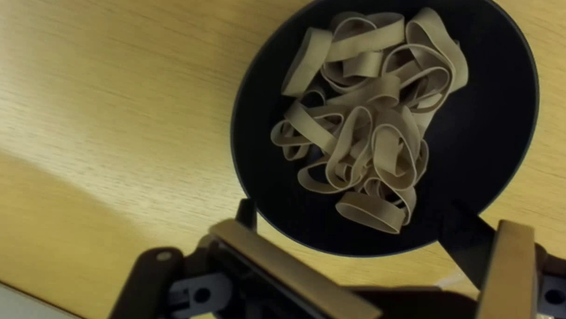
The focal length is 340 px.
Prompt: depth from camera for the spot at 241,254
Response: 10.3 cm

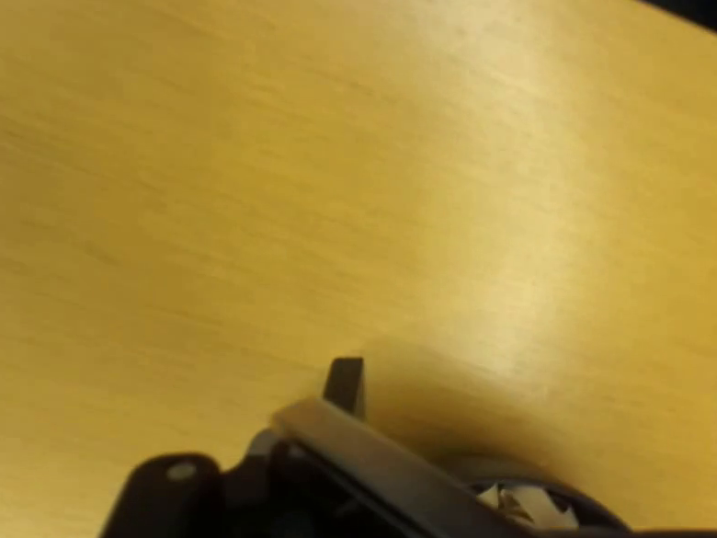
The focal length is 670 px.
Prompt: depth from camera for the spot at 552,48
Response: 28.7 cm

